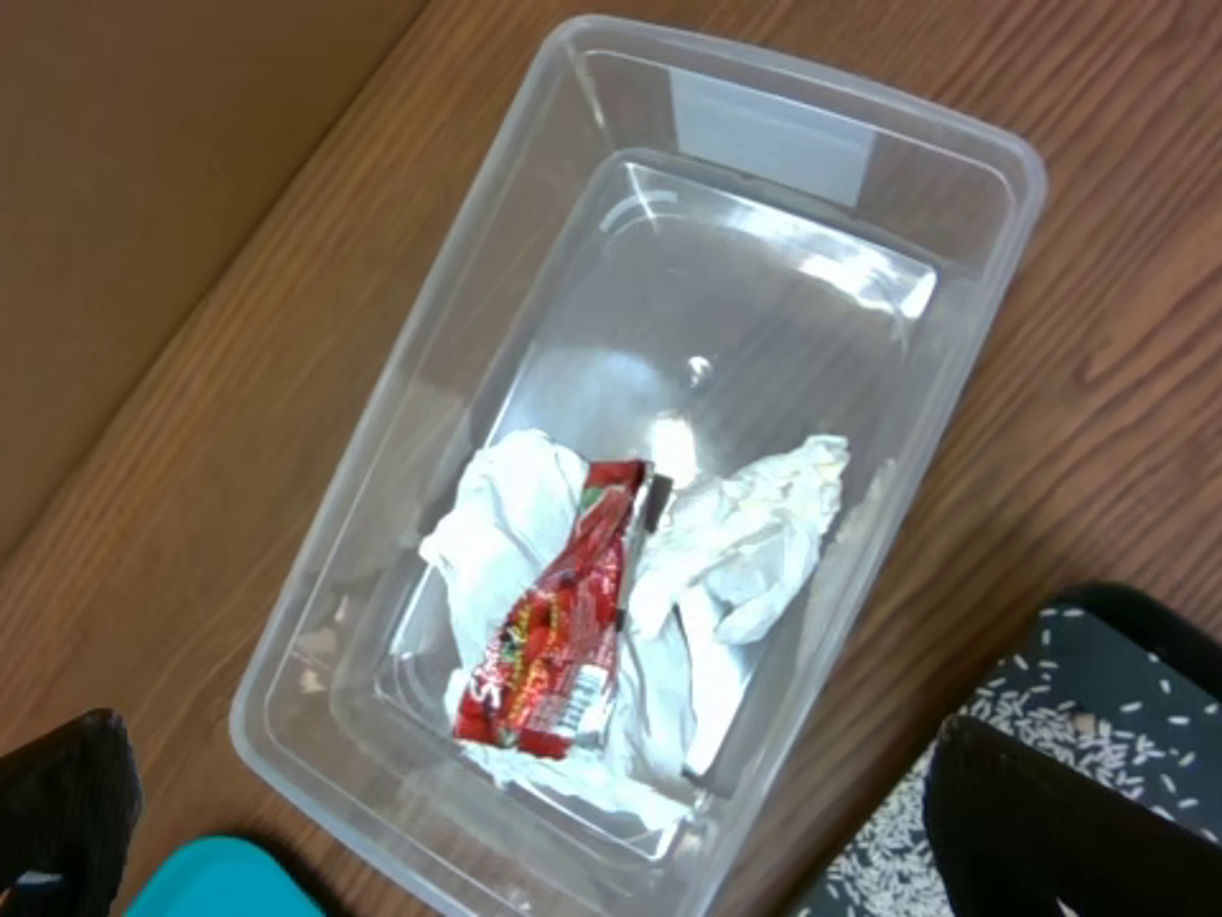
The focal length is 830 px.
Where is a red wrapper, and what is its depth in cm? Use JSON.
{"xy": [561, 625], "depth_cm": 34.5}
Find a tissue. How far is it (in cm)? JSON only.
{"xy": [752, 520], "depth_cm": 34.4}
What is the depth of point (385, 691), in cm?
40.9
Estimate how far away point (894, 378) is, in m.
0.363
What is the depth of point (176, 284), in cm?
45.5
